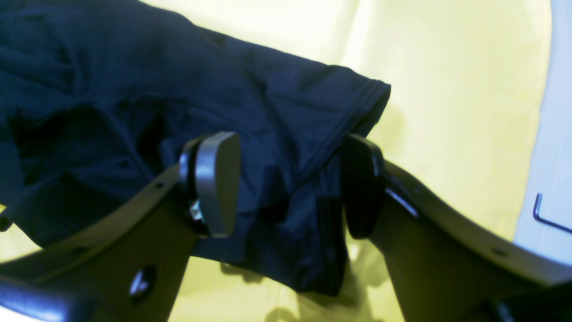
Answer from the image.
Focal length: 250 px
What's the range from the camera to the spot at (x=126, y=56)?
7.3 inches

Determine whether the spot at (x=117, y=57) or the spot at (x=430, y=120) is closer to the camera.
the spot at (x=117, y=57)

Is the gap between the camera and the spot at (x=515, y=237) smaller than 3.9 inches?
no

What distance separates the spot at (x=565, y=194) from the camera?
9.4 inches

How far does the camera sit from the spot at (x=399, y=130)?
9.3 inches

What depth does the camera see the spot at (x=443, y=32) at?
9.3 inches

